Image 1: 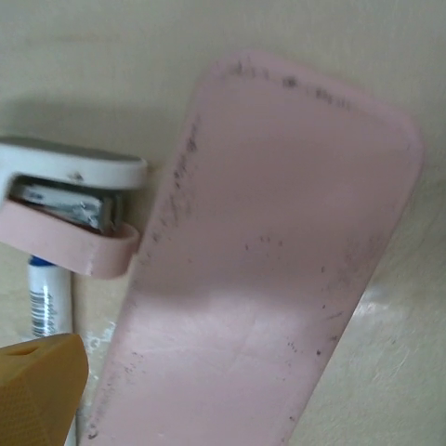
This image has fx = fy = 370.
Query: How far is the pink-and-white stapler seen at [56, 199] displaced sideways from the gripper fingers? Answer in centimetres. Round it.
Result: Estimate: 7 cm to the left.
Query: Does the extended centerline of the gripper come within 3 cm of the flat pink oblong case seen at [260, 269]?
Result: yes
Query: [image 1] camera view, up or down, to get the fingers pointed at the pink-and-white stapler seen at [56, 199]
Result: I'd say up.
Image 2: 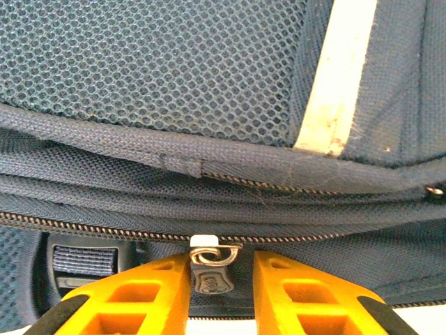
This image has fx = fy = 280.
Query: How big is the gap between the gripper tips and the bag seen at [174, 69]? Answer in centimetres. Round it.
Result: Something like 6 cm.
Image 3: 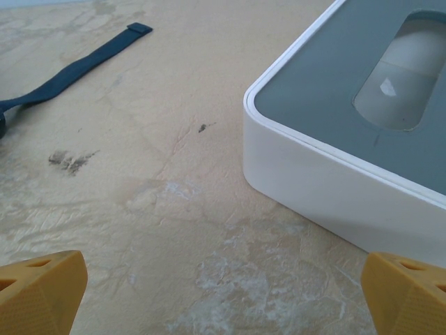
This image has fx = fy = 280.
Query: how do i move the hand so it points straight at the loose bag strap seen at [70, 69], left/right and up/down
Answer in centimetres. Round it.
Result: Move 15 cm to the left and 4 cm up.
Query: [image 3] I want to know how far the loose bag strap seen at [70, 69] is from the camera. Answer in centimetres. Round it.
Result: Approximately 26 cm.
